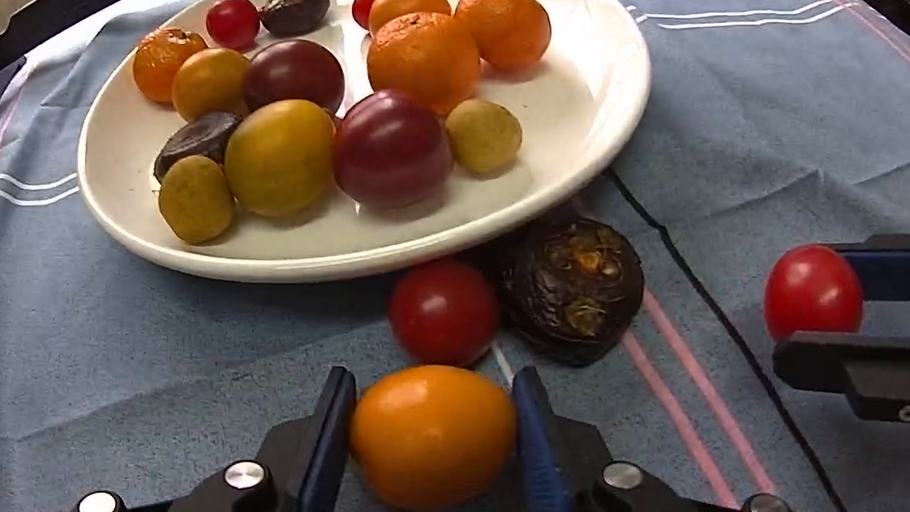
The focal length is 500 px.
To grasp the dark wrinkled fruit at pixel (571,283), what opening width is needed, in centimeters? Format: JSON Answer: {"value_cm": 3.8}
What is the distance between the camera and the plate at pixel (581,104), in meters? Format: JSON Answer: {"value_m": 0.193}
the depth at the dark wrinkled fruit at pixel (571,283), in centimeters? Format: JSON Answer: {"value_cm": 12.7}
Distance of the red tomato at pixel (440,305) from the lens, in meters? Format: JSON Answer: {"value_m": 0.126}
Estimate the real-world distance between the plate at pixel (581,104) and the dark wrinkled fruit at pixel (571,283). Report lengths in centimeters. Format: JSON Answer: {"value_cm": 10.0}
